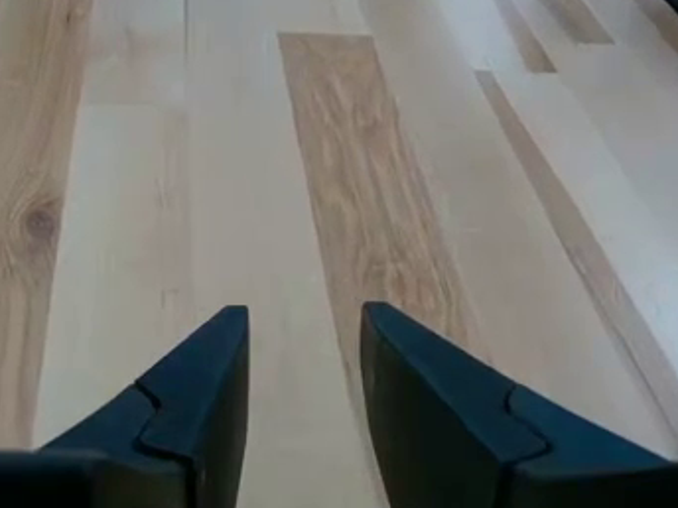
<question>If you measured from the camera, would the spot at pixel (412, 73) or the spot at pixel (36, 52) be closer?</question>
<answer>The spot at pixel (36, 52).</answer>
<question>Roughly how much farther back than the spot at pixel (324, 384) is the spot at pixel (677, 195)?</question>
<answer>8.7 cm.</answer>
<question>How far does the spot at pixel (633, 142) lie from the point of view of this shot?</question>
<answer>29.4 cm.</answer>
